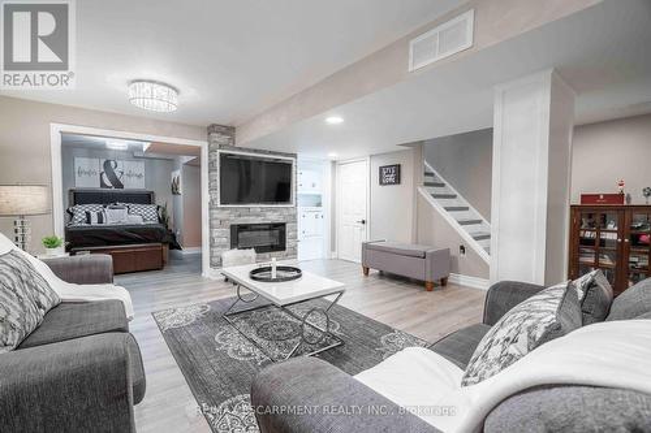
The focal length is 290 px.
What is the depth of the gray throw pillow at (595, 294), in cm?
113.2
